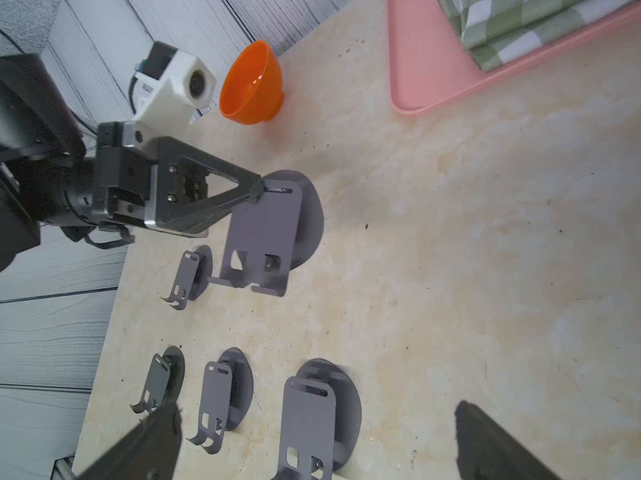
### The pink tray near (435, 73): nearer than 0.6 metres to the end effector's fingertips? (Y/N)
Y

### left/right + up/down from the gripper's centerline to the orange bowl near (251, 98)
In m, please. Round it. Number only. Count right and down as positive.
(-0.09, -0.09)

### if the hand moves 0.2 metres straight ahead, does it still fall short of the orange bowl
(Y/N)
Y

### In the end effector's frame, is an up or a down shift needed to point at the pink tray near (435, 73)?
up

